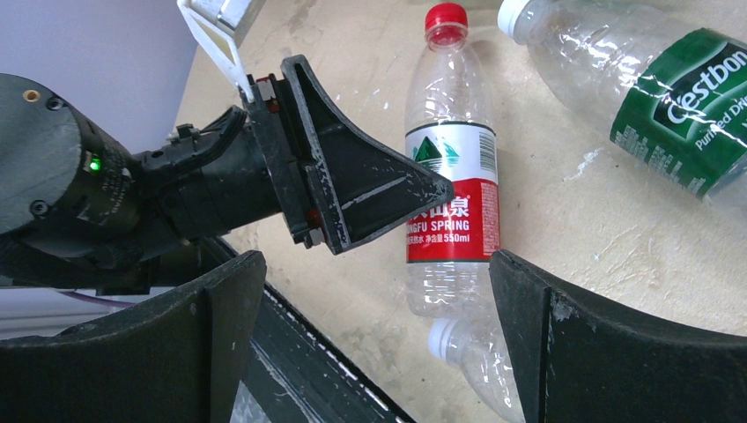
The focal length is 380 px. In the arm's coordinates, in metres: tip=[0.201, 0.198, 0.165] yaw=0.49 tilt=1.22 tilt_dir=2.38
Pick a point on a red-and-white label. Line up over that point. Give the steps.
Red-and-white label: at (454, 231)
Going straight down, the gripper lands at: (523, 273)
Offset right in the picture ≈ -0.019 m
Offset up in the picture ≈ 0.025 m
Picture right, in the arm's axes = (cos(yaw), sin(yaw)) = (cos(0.49), sin(0.49)) = (0.882, 0.471)
Picture up, in the arm's axes = (-sin(yaw), cos(yaw)) = (-0.471, 0.882)
Move = offset right · picture right + offset up · picture up = -0.019 · (0.882, 0.471) + 0.025 · (-0.471, 0.882) = (-0.029, 0.013) m
Goal = tip + move = (0.201, 0.198) + (-0.029, 0.013) = (0.172, 0.211) m
Length of the move = √((-0.029)² + 0.013²) = 0.032 m
Lined up before moving (within 0.02 m)? 0.032 ≥ 0.02, so no
